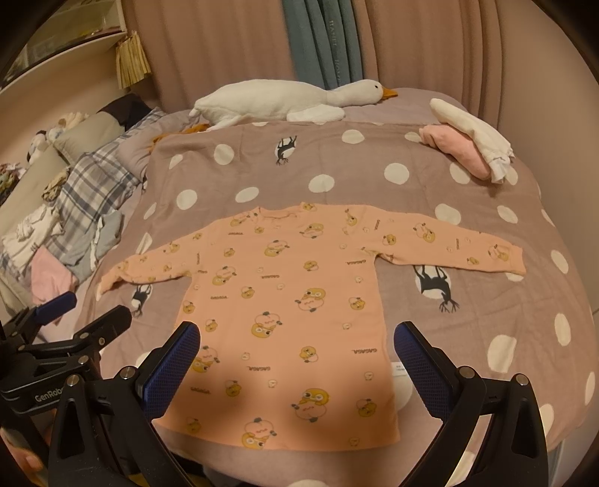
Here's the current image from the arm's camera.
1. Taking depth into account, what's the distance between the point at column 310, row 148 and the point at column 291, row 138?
7.5 cm
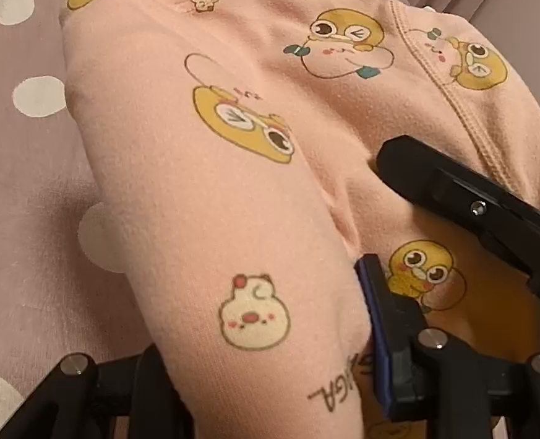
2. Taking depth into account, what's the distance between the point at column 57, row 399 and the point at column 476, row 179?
12.8 cm
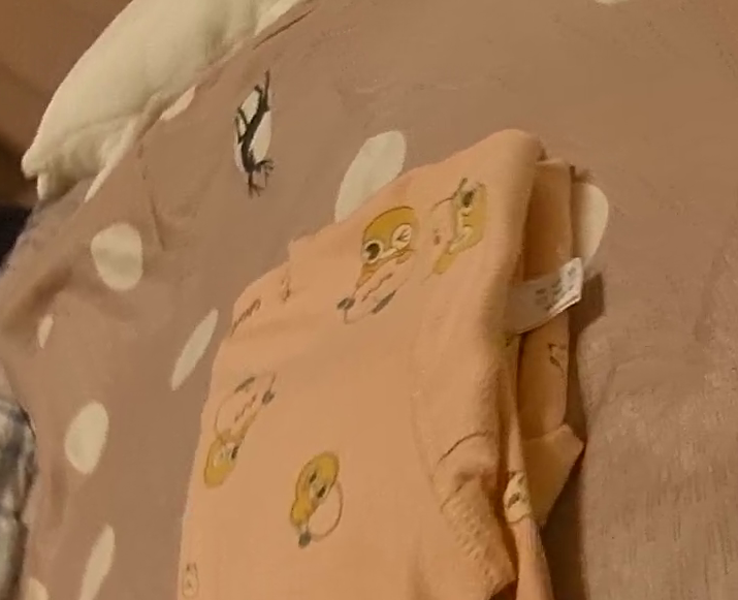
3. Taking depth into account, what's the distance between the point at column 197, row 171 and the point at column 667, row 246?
45.2 cm
